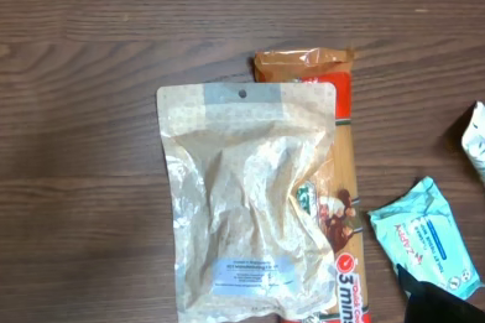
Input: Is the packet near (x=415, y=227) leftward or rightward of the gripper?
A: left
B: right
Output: B
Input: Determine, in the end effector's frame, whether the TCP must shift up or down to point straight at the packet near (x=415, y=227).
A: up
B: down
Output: B
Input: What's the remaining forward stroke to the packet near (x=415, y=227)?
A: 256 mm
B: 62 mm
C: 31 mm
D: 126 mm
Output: A
